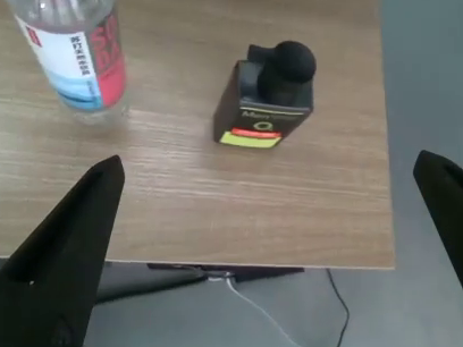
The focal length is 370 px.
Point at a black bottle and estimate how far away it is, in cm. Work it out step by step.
Pixel: (266, 102)
Opposite edges: (225, 91), (312, 96)
Apparent size = √((312 - 225)² + (96 - 91)²) = 87 px
Real size ≈ 7.2 cm
Distance = focal length · real size / apparent size = 370 · 7.2 / 87 = 30.6 cm
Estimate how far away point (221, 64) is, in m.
0.390
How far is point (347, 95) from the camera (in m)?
0.424
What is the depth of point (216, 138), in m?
0.365
